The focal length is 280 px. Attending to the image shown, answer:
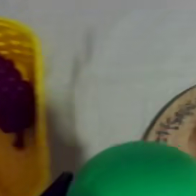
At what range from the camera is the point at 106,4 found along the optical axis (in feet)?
1.487

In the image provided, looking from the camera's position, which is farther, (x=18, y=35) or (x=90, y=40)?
(x=90, y=40)

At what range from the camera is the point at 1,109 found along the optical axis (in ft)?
1.204

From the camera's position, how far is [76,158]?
39.3 centimetres

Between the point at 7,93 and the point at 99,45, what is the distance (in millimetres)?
162

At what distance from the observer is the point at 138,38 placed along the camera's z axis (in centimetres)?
44.0

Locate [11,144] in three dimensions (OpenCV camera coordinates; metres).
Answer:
(-0.125, 0.065, 0.382)

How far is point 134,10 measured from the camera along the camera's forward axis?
0.452 metres

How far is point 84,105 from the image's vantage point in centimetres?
41.2

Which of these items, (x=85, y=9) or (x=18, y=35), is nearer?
(x=18, y=35)

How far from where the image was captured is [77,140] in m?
0.401

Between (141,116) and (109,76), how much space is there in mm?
77

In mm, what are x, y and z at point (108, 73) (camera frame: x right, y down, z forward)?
(16, -37, 423)

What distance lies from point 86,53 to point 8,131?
0.547ft

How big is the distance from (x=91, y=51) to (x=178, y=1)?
0.182 meters

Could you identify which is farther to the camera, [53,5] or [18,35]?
[53,5]

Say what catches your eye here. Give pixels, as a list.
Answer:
- green toy pear [139, 188]

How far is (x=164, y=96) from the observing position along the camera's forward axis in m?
0.415
